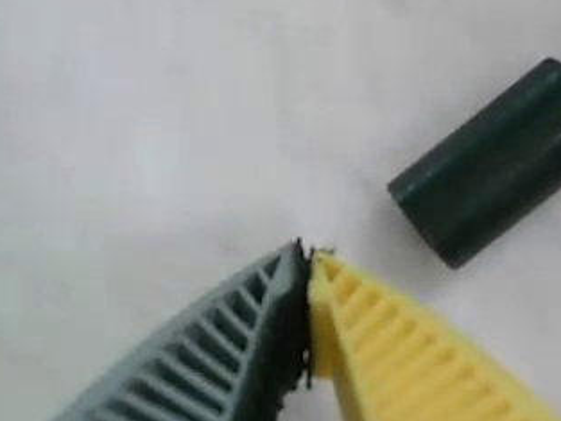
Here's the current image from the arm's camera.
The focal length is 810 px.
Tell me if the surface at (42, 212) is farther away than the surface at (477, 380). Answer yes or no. yes
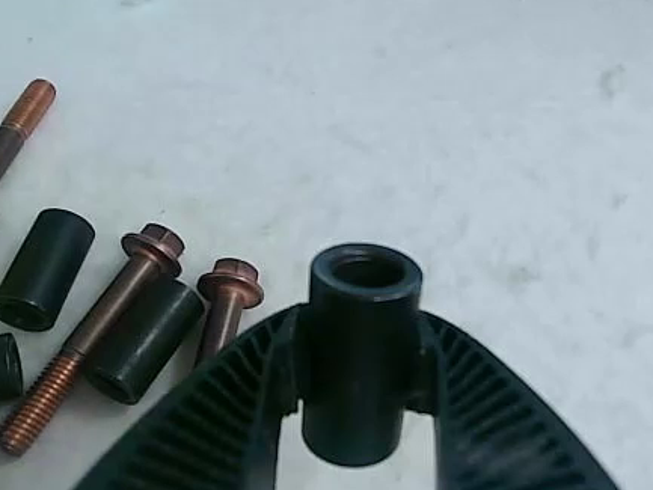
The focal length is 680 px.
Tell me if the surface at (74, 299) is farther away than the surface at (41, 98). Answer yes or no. no
